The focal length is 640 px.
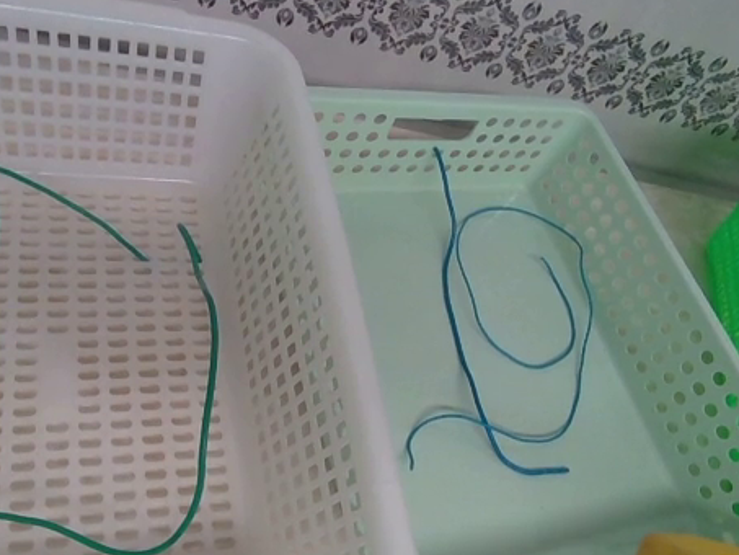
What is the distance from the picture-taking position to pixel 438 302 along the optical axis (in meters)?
0.448

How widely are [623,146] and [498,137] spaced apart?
0.217 m

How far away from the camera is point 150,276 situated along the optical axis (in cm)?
37.4

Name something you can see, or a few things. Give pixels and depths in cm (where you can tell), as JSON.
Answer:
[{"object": "mint basket", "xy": [677, 355], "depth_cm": 43.2}, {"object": "looped blue cable", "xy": [570, 306]}, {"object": "white basket", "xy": [41, 12], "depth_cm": 32.9}]

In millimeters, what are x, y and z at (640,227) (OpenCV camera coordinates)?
(182, -33, 456)

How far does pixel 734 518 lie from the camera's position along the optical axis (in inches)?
15.72

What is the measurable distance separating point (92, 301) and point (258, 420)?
0.119 m

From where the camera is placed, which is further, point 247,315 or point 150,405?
point 247,315

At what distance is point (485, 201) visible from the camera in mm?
521

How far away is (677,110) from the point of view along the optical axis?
61.3 centimetres

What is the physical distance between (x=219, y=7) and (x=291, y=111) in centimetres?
18.7

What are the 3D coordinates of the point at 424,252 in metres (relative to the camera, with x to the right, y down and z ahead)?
(0.039, -0.017, 0.469)

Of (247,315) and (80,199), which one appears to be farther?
(80,199)

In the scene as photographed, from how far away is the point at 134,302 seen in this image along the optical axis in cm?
36.1

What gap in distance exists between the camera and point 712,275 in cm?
56.8

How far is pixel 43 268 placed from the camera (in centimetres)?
35.2

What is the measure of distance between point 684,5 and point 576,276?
0.222 metres

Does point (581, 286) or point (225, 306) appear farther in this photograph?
point (581, 286)
